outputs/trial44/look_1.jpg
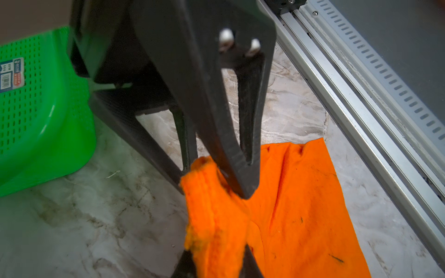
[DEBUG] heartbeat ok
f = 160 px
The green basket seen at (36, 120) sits 11.9 centimetres from the camera.
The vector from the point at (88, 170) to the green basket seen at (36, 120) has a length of 9.0 centimetres.
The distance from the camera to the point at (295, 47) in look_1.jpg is 26.6 centimetres.
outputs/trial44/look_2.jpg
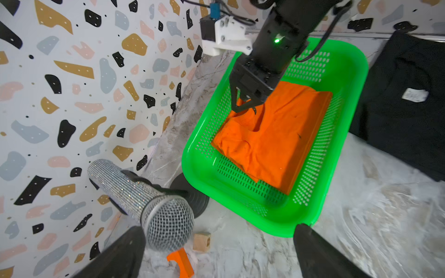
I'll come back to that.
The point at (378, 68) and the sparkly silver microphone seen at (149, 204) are 54.1 centimetres apart.
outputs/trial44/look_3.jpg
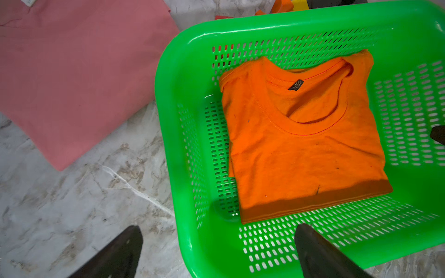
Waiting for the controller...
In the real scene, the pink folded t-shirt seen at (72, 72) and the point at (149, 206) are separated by 22.0 centimetres, point to point.
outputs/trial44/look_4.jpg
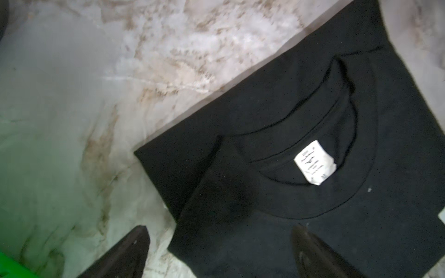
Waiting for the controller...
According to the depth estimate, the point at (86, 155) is 12.2 centimetres from the camera.
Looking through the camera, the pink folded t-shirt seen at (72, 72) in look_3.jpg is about 23.2 centimetres away.
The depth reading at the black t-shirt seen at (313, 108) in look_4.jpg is 14.1 centimetres.
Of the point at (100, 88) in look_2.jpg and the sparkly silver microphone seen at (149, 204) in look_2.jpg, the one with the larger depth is the point at (100, 88) in look_2.jpg.
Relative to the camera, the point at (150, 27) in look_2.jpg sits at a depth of 39.7 centimetres.
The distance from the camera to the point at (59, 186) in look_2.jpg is 31.4 centimetres.
